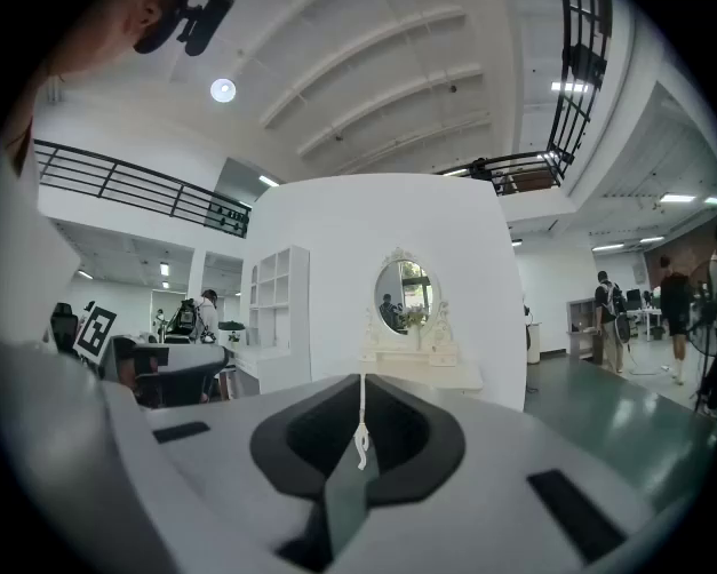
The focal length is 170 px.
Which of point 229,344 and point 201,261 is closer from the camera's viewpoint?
point 229,344

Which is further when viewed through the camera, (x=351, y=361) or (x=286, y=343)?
(x=286, y=343)

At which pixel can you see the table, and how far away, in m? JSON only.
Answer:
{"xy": [427, 366], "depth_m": 1.016}

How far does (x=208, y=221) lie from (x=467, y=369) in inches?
185.05

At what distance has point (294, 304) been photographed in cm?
169.0

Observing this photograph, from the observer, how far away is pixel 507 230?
93.0 cm

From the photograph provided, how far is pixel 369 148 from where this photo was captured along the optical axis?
4557mm

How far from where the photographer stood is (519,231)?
2.195 meters

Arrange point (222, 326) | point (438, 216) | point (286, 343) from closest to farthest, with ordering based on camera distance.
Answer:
point (438, 216)
point (286, 343)
point (222, 326)

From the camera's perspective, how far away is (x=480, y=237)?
102.4cm

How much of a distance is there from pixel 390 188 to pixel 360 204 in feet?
1.088

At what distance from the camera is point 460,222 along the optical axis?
3.636ft

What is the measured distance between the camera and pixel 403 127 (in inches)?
147.80

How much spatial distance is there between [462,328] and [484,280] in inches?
13.80

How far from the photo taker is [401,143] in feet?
13.435

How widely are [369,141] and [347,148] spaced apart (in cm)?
74.3

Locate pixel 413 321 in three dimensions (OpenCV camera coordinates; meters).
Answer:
(0.366, 0.233, 1.112)

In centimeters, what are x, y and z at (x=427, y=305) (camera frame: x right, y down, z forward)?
(48.9, 13.5, 117.9)
